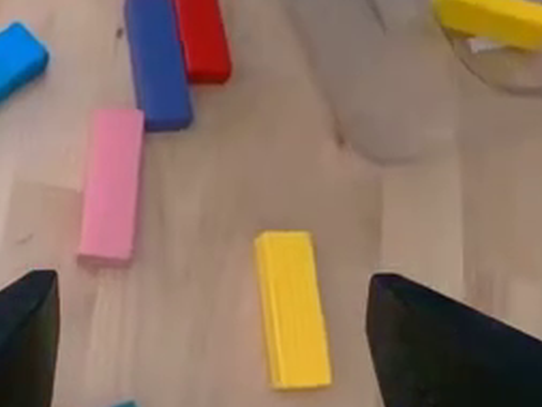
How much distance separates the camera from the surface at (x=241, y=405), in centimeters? I'd estimate 31.8 cm.
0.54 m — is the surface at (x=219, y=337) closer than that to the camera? yep
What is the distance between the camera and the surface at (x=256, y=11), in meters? The camera is 0.393 m from the surface at (x=256, y=11).
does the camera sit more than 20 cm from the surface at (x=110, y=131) yep
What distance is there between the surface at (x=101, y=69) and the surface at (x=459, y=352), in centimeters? I'd say 29.7 cm.
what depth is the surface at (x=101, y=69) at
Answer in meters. 0.347 m, roughly.
